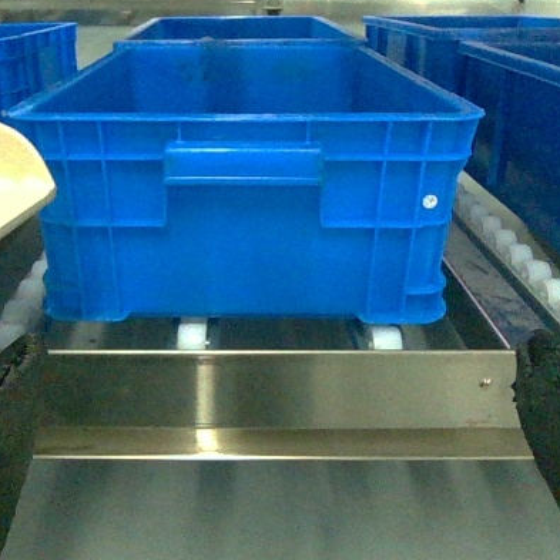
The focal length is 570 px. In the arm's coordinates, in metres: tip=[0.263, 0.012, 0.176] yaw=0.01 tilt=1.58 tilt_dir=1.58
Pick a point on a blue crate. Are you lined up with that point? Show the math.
Blue crate: pixel (251, 181)
Going straight down, the gripper lands: below the picture
Gap right in the picture ≈ 0.005 m
Gap up in the picture ≈ 0.262 m
Picture right, in the arm's axes = (cos(yaw), sin(yaw)) = (cos(0.01), sin(0.01)) = (1.000, 0.010)
Picture up, in the arm's axes = (-sin(yaw), cos(yaw)) = (-0.010, 1.000)
Move = gap right * picture right + gap up * picture up = 0.005 * (1.000, 0.010) + 0.262 * (-0.010, 1.000) = (0.002, 0.262) m
Goal = tip + move = (0.263, 0.012) + (0.002, 0.262) = (0.265, 0.274) m
Length of the move = sqrt(0.002^2 + 0.262^2) = 0.262 m
Lined up (within 0.02 m)? 0.262 >= 0.02, so no
